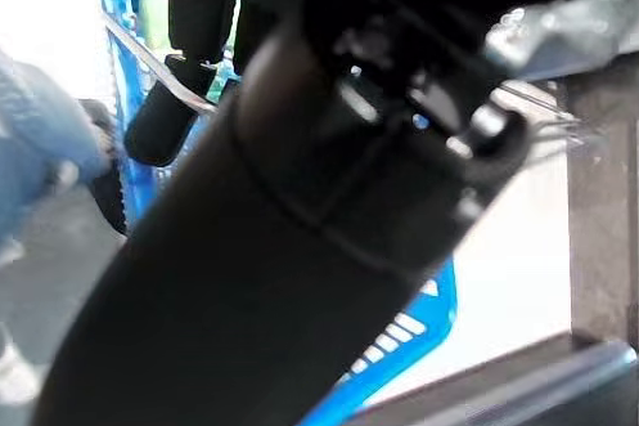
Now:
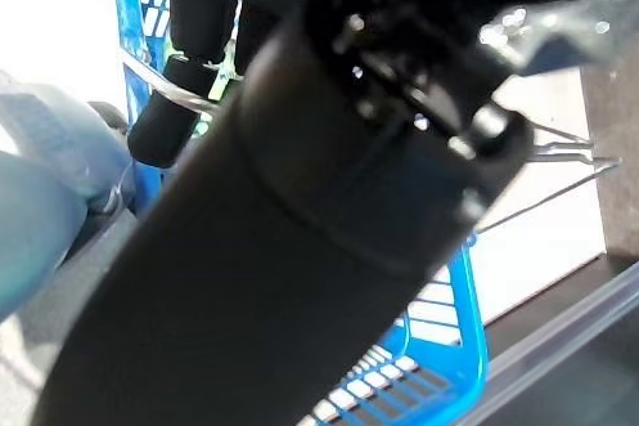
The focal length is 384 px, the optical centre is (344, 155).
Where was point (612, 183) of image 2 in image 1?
[584, 263]
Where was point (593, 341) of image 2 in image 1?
[537, 417]
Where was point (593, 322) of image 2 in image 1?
[540, 398]
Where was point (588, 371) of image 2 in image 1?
out of view
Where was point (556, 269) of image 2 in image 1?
[517, 339]
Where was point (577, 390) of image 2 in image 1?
out of view
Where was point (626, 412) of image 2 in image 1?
out of view
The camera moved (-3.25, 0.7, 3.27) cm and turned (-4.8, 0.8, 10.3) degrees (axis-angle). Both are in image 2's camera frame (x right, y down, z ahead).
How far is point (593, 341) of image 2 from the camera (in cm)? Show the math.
Same point in image 1: (537, 417)
Lens distortion: small
Without the rotation = (537, 417) rotated by (4.8, -0.8, -10.3) degrees = (560, 335)
Disparity in x = 560 − 593 = -33 px
Pixels from centre = 560 − 344 = 216 px
Depth = (focal length × move right − pixels from centre × move ahead) / disparity = (384 × (-3.25) − 216 × 3.27) / (-33) = (-1248 − 706.32) / (-33) = -1954.32 / (-33) = 59.2 cm
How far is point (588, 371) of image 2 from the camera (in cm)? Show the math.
Same point in image 1: out of view, so can't triangulate
Depth by eye ≈ 59.5 cm
